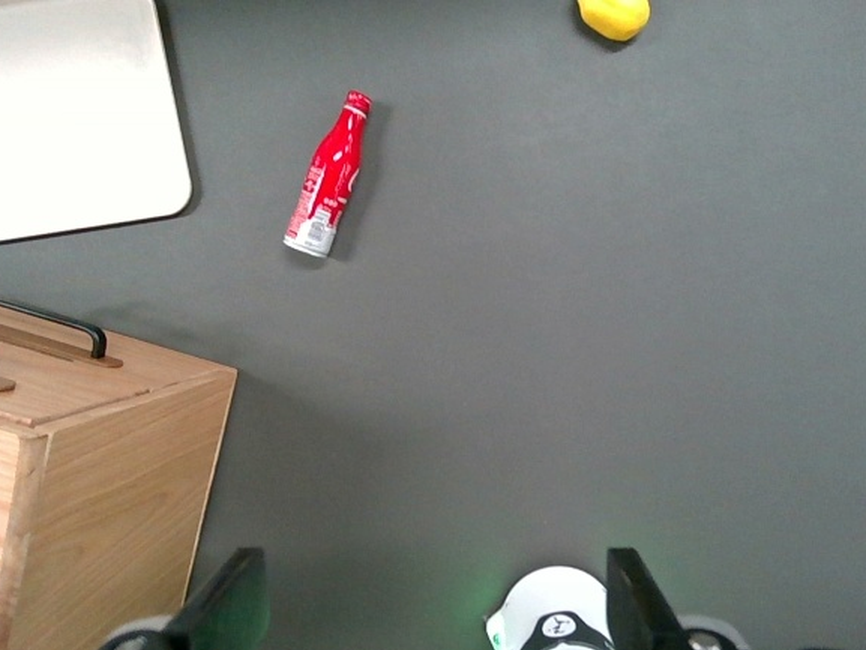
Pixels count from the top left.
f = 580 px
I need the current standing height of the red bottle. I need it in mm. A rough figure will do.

44 millimetres

